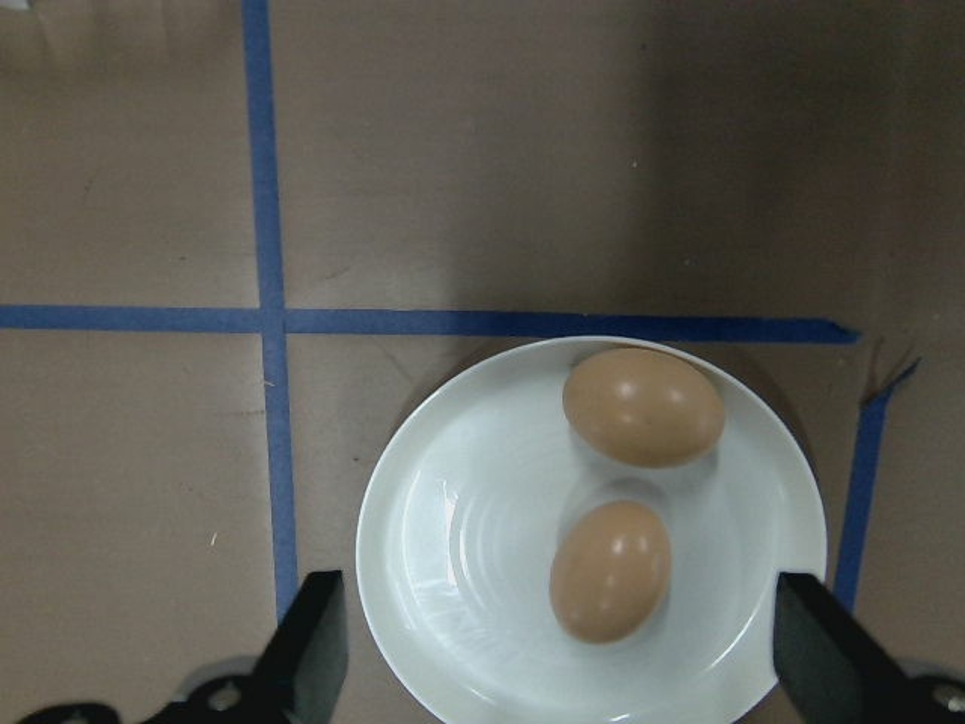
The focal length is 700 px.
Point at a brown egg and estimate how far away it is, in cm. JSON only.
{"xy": [641, 406], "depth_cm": 24.0}
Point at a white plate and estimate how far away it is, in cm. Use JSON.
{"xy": [484, 478], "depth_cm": 28.3}
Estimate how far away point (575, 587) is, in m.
0.266
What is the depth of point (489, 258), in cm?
26.8
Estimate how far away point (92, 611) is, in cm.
31.1
